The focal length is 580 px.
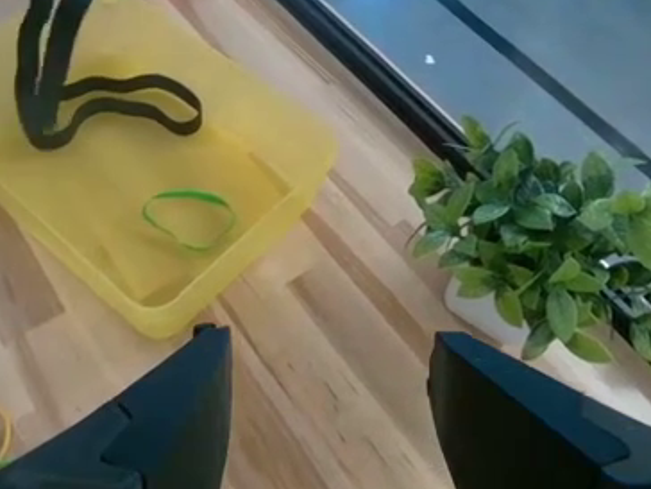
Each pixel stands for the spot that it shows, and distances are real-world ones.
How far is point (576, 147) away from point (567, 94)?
0.235 meters

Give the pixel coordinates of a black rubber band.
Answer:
(58, 31)

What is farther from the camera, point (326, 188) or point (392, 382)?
point (326, 188)

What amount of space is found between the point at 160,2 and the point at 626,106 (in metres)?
1.887

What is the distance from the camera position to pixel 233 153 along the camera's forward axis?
18.17 inches

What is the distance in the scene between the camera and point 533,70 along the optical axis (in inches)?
79.76

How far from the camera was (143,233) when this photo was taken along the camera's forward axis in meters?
0.408

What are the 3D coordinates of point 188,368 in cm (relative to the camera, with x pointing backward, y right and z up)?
(-8.4, -2.0, -1.8)

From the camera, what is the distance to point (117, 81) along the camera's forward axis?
18.19 inches

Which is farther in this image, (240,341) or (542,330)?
(240,341)

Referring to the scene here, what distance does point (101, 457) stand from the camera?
58mm

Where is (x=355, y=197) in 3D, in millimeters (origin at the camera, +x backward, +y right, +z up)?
(-461, 22, 37)

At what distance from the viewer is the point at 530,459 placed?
7.2 cm

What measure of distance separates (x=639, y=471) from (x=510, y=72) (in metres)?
2.115

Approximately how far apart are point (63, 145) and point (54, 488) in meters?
0.445

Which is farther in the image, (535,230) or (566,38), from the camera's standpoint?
(566,38)

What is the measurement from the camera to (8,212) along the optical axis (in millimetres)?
396

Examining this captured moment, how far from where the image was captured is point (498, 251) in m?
0.324
